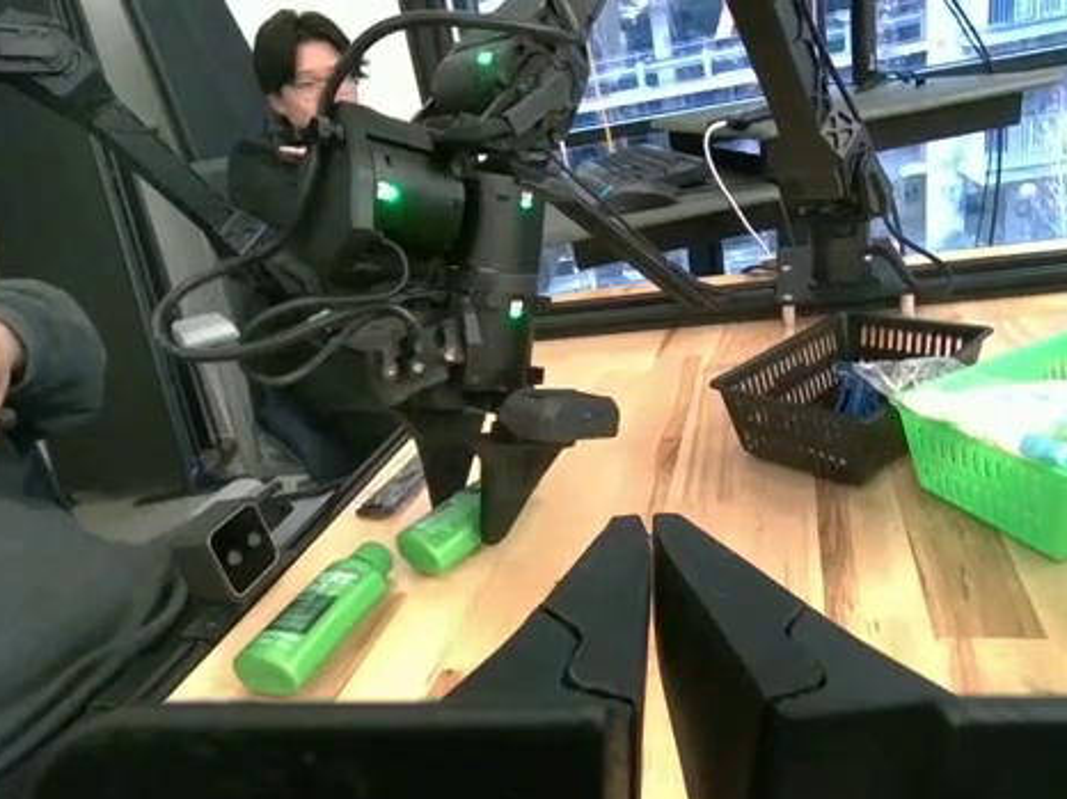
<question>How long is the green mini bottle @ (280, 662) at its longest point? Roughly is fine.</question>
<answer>10 cm.</answer>
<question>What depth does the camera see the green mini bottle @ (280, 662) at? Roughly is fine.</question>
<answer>34 cm.</answer>
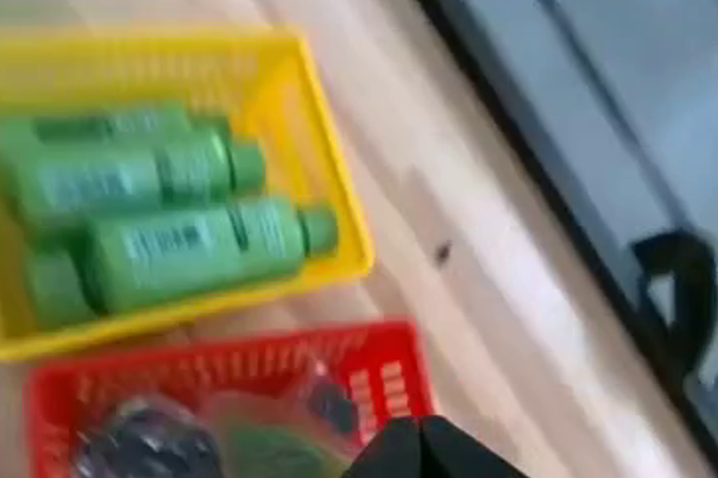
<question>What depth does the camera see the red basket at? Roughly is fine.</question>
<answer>23 cm.</answer>
